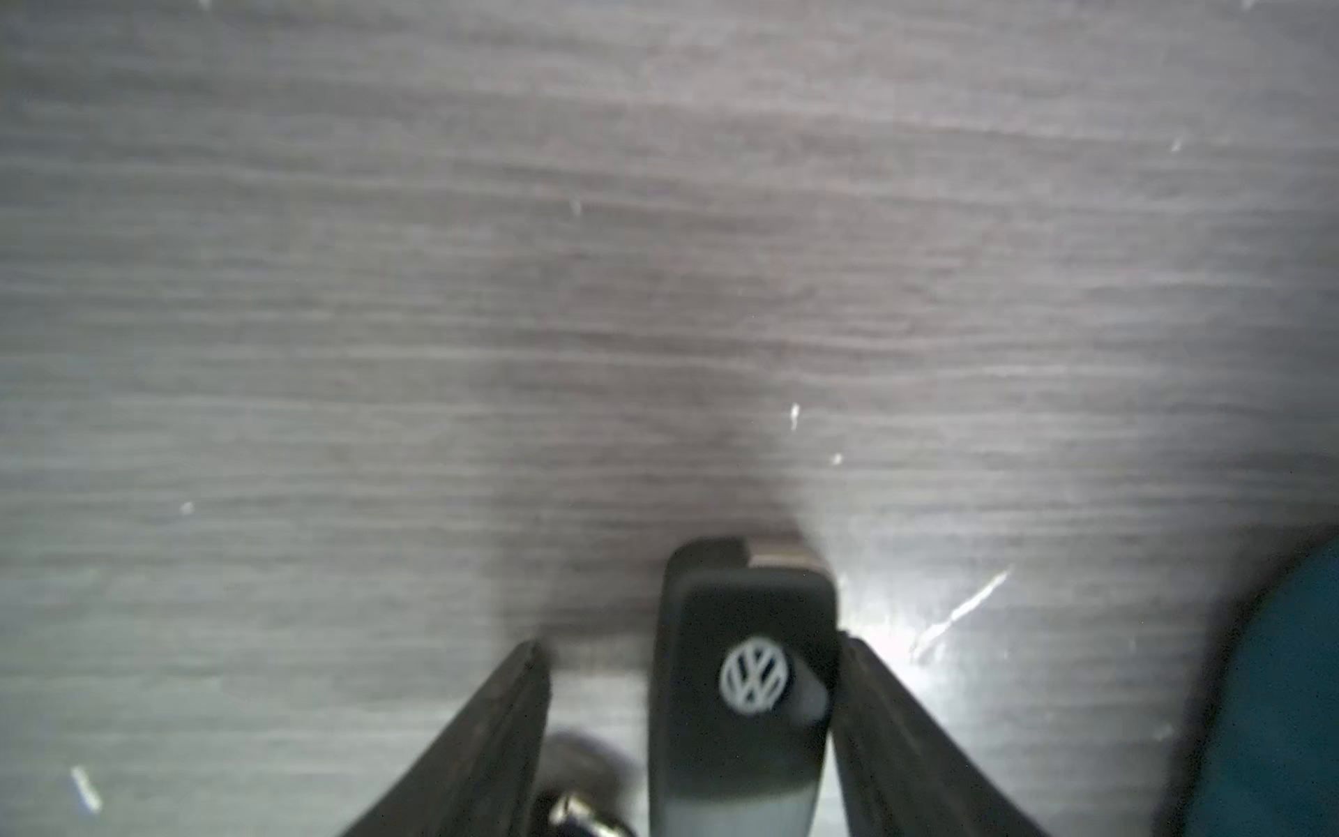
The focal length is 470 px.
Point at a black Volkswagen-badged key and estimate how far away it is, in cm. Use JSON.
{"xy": [746, 635], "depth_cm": 7.9}
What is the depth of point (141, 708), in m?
0.09
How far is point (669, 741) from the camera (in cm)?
8.2
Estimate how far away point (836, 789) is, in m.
0.10
